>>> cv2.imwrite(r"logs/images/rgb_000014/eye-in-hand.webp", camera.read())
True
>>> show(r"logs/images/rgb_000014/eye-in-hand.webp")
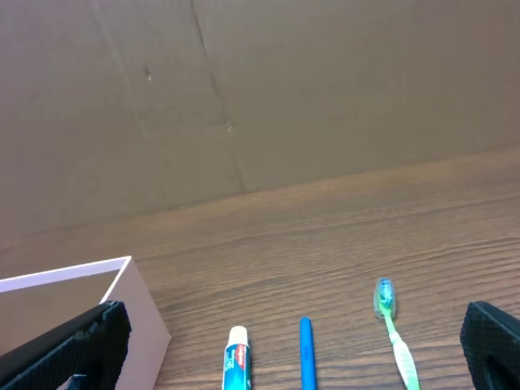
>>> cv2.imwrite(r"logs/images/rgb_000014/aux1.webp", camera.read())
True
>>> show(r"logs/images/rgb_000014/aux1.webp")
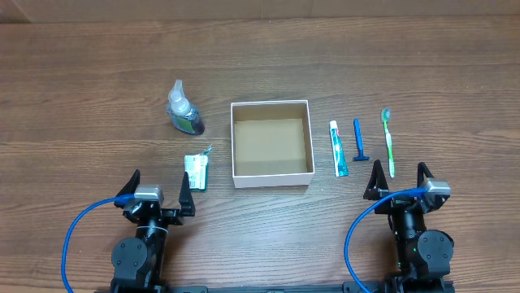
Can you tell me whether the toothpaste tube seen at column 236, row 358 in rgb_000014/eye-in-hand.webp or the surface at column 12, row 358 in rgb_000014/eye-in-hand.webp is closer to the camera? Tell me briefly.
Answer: Closer: the surface at column 12, row 358 in rgb_000014/eye-in-hand.webp
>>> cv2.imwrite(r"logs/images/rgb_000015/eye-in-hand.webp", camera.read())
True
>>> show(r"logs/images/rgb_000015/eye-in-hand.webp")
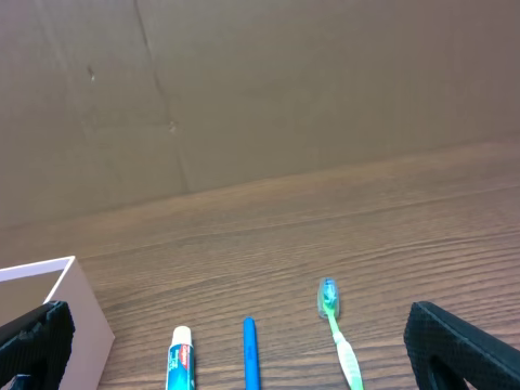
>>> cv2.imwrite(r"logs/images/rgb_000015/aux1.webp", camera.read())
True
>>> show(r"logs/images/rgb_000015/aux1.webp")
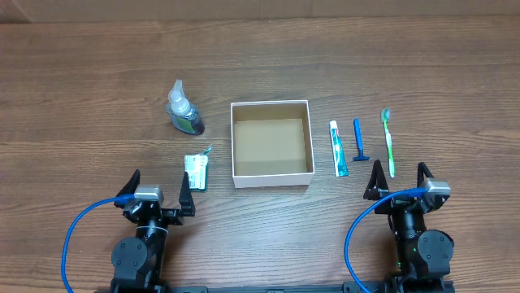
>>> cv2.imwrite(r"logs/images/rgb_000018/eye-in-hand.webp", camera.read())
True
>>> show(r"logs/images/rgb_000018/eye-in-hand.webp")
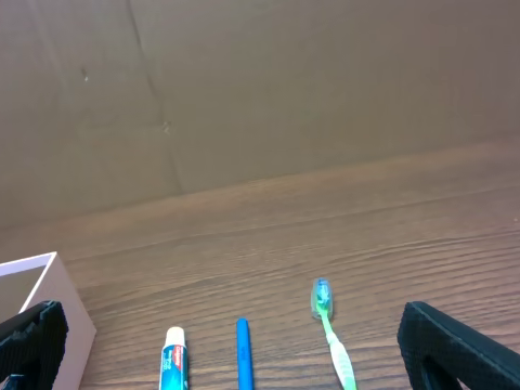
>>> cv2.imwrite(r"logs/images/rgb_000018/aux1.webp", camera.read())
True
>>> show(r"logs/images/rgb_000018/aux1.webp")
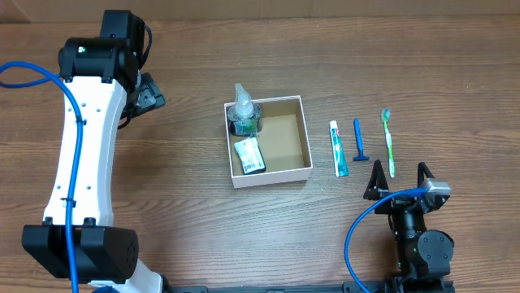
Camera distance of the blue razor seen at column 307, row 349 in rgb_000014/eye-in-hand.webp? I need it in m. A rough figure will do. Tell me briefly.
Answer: Looks like 0.29 m.
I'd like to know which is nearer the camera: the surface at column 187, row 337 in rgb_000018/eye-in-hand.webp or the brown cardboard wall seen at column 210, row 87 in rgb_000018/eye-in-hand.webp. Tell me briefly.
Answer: the surface at column 187, row 337 in rgb_000018/eye-in-hand.webp
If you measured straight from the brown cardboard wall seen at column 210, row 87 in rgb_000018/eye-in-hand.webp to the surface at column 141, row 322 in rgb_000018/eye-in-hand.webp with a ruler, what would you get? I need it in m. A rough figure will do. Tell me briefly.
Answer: Just about 0.37 m.
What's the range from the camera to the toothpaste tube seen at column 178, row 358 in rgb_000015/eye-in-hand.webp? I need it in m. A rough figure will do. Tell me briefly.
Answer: I'd say 0.29 m.
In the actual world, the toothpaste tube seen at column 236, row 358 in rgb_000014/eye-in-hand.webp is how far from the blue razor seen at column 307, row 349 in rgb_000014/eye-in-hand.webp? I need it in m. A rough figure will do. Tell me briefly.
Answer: Estimated: 0.06 m.
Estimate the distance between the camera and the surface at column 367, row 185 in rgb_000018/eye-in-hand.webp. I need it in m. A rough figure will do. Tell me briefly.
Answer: It's about 0.56 m away.
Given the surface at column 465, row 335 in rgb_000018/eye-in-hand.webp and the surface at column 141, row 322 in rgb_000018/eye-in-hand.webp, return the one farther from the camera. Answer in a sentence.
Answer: The surface at column 141, row 322 in rgb_000018/eye-in-hand.webp is further away.
